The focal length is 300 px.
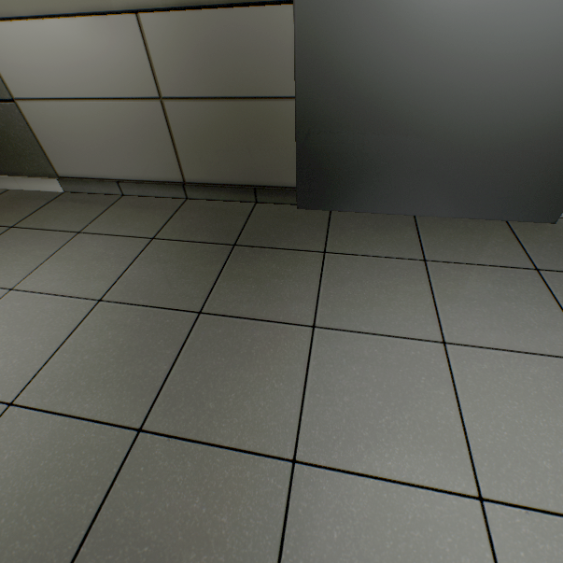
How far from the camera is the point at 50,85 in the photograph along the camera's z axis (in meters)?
1.76

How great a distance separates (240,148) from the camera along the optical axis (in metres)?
1.80

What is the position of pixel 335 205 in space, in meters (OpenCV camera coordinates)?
(0.34, -0.47, 1.85)

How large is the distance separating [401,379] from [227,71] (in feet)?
5.45

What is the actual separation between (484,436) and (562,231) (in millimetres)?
1385

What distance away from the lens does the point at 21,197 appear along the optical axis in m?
2.24

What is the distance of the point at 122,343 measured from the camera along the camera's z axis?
1.22 metres

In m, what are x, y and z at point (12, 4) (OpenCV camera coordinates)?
(-1.33, -1.37, 1.48)

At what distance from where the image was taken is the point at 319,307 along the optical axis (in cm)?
130

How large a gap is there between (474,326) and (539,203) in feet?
3.13

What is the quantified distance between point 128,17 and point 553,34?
73.4 inches

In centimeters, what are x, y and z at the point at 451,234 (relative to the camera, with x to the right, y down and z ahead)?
(94, -26, 164)

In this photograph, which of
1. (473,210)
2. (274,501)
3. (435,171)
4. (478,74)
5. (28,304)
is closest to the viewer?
(274,501)

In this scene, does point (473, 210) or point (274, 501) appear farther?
point (473, 210)

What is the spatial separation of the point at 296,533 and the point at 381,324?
0.75m

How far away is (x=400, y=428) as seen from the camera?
93 centimetres

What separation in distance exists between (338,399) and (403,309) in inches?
20.0

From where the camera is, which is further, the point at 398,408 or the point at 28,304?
the point at 28,304

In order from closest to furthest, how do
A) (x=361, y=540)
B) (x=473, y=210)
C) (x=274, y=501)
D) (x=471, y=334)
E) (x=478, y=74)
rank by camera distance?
1. (x=361, y=540)
2. (x=274, y=501)
3. (x=471, y=334)
4. (x=478, y=74)
5. (x=473, y=210)

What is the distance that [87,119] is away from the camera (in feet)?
6.11

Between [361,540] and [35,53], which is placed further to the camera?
[35,53]

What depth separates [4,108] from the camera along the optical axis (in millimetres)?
1921

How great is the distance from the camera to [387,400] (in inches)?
39.1
